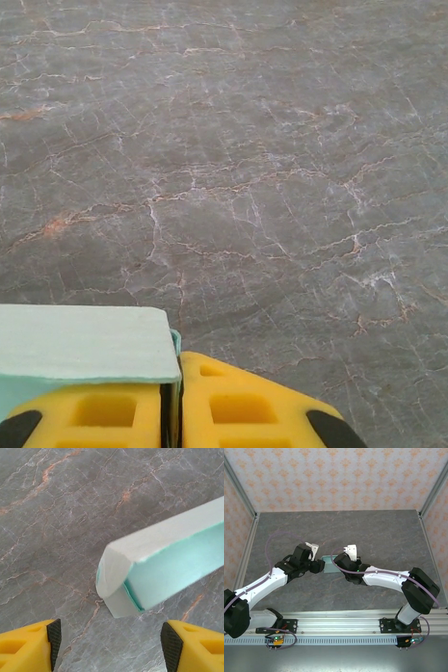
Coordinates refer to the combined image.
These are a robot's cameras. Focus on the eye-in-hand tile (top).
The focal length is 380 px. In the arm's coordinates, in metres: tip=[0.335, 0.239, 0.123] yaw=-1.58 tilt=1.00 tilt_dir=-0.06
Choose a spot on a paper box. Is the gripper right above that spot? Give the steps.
Paper box: pixel (5, 342)
Going straight down, the gripper lands at: (157, 411)
Offset right in the picture ≈ -0.042 m
Offset up in the picture ≈ 0.007 m
Picture right, in the arm's axes = (cos(yaw), sin(yaw)) = (cos(-1.58), sin(-1.58)) = (-0.009, -1.000)
Picture up, in the arm's axes = (-sin(yaw), cos(yaw)) = (1.000, -0.009)
Move = offset right × picture right + offset up × picture up = -0.042 × (-0.009, -1.000) + 0.007 × (1.000, -0.009) = (0.007, 0.042) m
New position = tip + move = (0.335, 0.239) + (0.007, 0.042) = (0.342, 0.281) m
Distance to move = √(0.007² + 0.042²) = 0.043 m
Lined up (within 0.02 m)? 0.043 ≥ 0.02, so no
